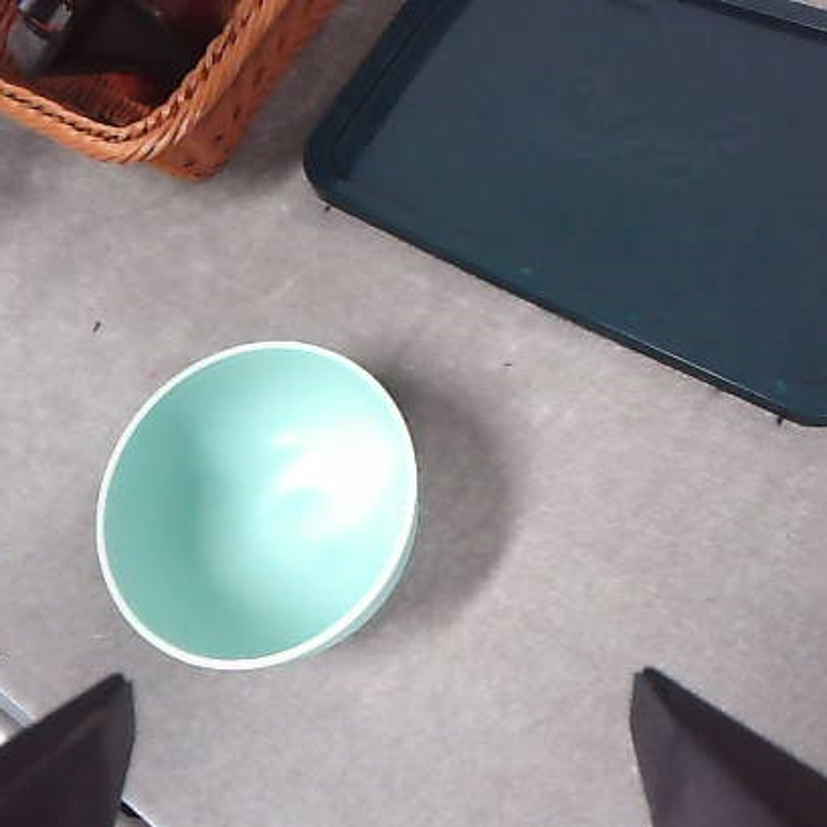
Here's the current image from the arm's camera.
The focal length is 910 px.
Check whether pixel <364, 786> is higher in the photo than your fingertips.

no

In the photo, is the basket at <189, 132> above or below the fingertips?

above

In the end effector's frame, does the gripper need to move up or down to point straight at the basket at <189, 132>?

up

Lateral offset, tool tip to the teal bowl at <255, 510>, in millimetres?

left by 52 mm

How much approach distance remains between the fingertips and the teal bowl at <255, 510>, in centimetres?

about 23.9 cm

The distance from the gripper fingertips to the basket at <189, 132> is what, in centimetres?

about 32.4 cm

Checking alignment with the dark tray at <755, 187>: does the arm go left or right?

right

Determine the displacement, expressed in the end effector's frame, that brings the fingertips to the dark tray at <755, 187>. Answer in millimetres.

right by 146 mm; up by 50 mm; forward by 273 mm

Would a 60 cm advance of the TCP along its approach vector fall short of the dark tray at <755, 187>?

no

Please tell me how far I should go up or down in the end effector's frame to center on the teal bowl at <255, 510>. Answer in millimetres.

down by 73 mm

